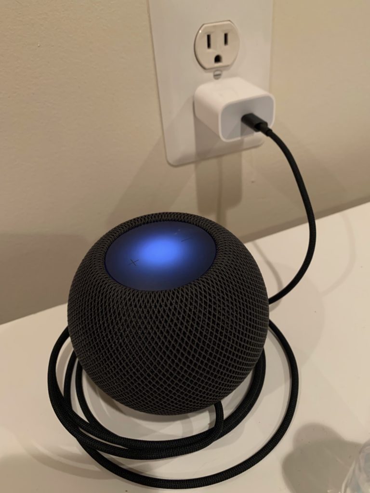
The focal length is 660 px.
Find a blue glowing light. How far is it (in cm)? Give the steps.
Pixel: (160, 255)
Edges: (106, 264), (216, 247)
Size in the image = √((216 − 106)² + (264 − 247)²) = 111 px
True size ≈ 5.5 cm
Distance from the camera = focal length × true size / size in the image = 660 × 5.5 / 111 = 32.7 cm
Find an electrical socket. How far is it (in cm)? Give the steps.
Pixel: (217, 45)
Edges: (204, 68), (230, 20)
Size in the image = √((230 − 204)² + (68 − 20)²) = 55 px
True size ≈ 3.2 cm
Distance from the camera = focal length × true size / size in the image = 660 × 3.2 / 55 = 38.4 cm
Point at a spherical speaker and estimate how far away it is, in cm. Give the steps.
Pixel: (168, 313)
Edges: (128, 406), (207, 220)
Size in the image = √((207 − 128)² + (406 − 220)²) = 202 px
True size ≈ 9.6 cm
Distance from the camera = focal length × true size / size in the image = 660 × 9.6 / 202 = 31.4 cm
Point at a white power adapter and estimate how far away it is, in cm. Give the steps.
Pixel: (232, 106)
Edges: (193, 105), (273, 107)
Size in the image = √((273 − 193)² + (107 − 105)²) = 80 px
True size ≈ 4.8 cm
Distance from the camera = focal length × true size / size in the image = 660 × 4.8 / 80 = 39.6 cm
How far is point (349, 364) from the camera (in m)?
0.365
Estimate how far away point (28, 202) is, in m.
0.406
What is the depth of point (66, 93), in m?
0.378
